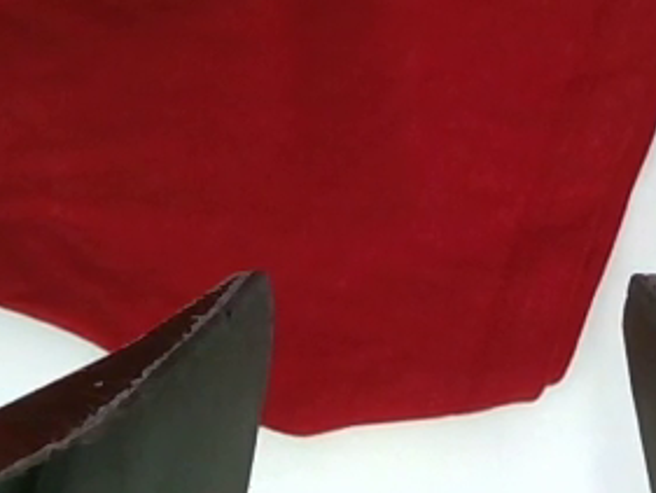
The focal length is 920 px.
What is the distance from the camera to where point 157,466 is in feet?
0.328

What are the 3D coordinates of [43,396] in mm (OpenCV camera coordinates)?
(-29, 15, 100)

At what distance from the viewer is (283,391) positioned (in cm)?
31.3

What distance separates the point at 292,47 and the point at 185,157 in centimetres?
5.0

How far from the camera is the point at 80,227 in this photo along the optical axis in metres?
0.308

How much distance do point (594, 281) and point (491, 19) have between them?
93 millimetres

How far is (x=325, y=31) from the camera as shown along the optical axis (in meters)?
0.293

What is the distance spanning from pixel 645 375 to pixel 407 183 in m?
0.171

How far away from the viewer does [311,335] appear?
0.311 metres

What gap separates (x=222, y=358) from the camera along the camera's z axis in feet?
0.406

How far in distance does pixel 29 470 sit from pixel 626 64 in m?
0.255

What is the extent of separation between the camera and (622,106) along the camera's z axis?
0.290 meters

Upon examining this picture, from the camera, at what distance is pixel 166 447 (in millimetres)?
102

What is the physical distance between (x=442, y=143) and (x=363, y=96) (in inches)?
1.18

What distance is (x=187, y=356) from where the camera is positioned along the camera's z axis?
0.360 ft

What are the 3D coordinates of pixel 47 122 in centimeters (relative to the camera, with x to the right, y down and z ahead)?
(-8.8, -4.0, 30.3)

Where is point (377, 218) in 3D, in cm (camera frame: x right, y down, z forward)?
(1.7, -0.9, 30.3)
